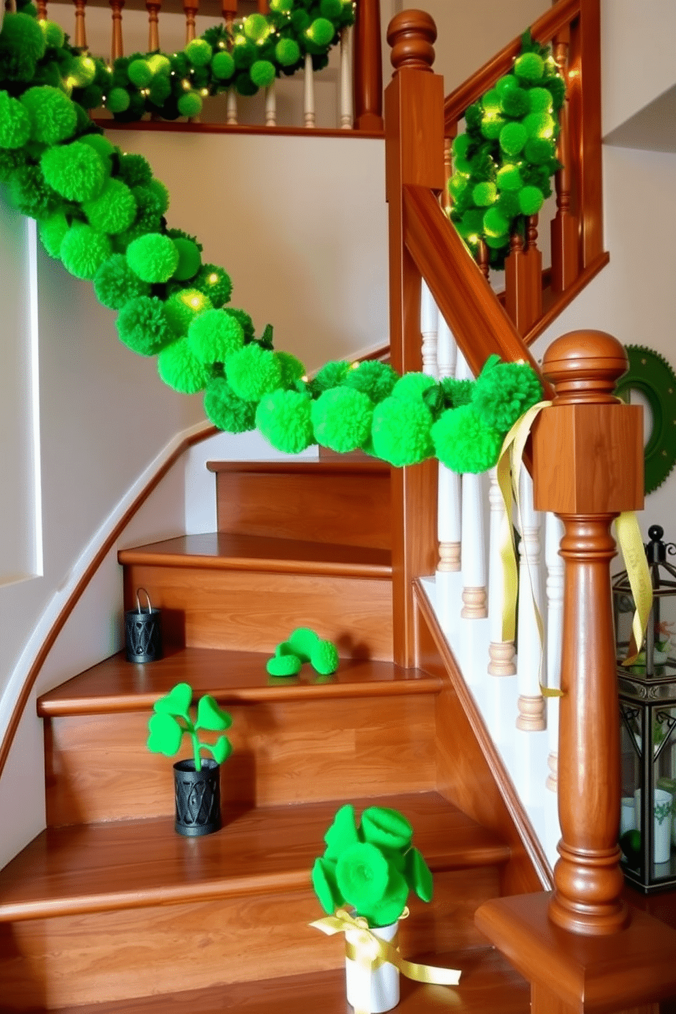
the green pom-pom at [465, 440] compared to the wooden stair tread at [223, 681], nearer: The green pom-pom
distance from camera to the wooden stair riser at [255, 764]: 8.5 feet
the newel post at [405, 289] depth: 9.0 feet
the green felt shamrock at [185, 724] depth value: 8.4 feet
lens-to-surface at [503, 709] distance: 8.1 feet
